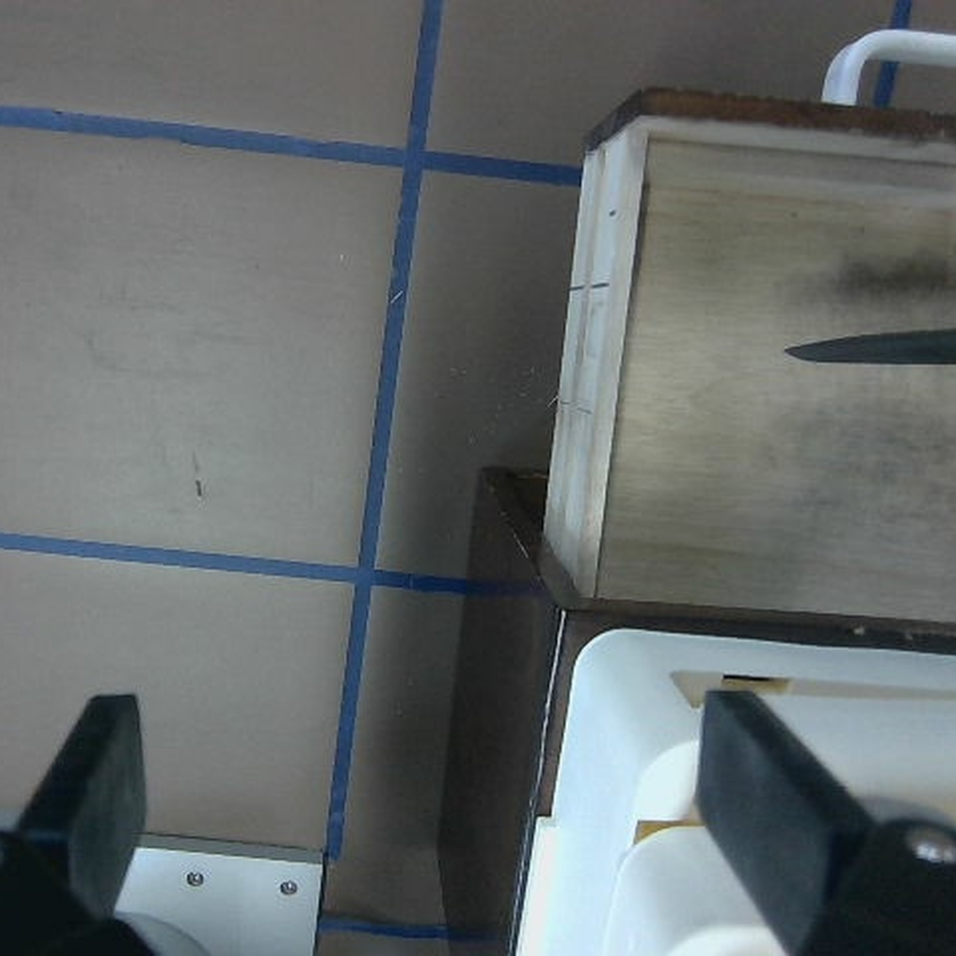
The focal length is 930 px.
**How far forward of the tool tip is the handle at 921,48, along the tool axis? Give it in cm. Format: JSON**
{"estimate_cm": 22.4}

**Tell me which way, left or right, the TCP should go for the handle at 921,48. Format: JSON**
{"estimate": "right"}

